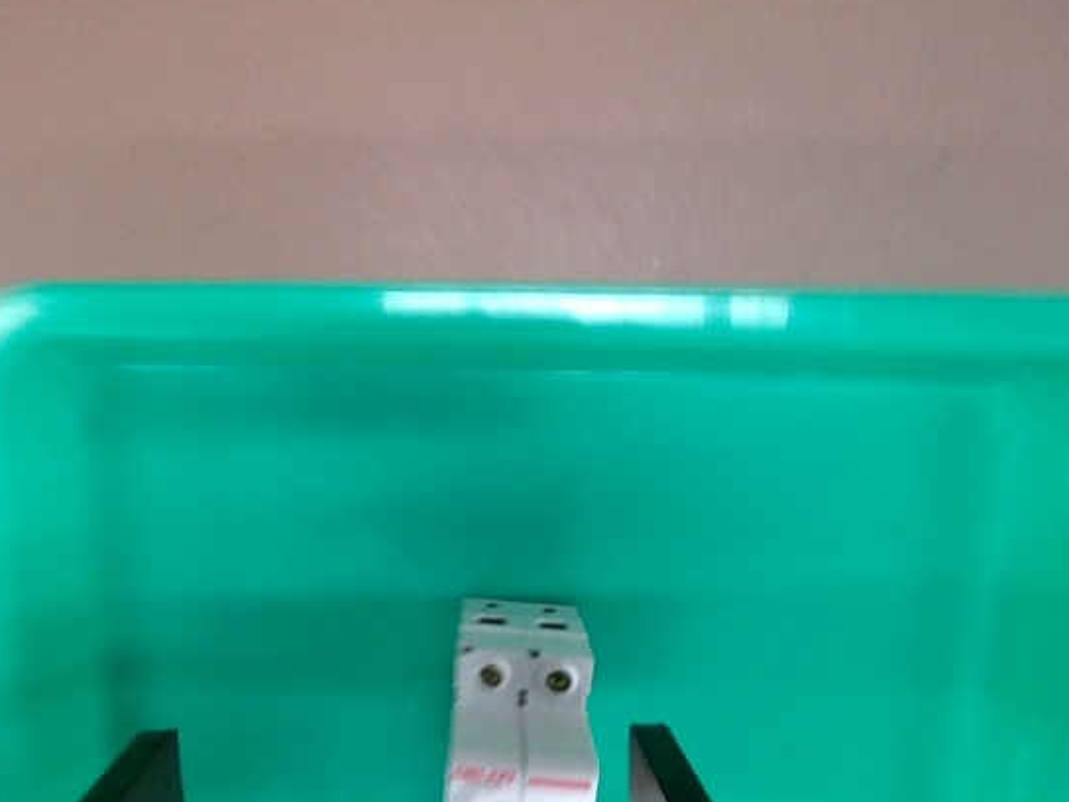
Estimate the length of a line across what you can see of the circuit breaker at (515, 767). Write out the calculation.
Physical size ≈ 3.7 cm
Edge pixels: (446, 762), (599, 775)
Size in the image = √((599 - 446)² + (775 - 762)²) = 154 px
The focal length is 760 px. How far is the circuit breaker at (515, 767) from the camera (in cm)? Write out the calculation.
Depth = focal length × physical size / size in the image = 760 × 3.7 / 154 = 18.3 cm
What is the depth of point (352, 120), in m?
0.217
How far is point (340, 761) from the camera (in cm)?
25.7
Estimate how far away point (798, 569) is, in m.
0.236
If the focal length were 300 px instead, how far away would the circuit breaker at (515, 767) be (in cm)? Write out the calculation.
Depth = focal length × physical size / size in the image = 300 × 3.7 / 154 = 7.2 cm
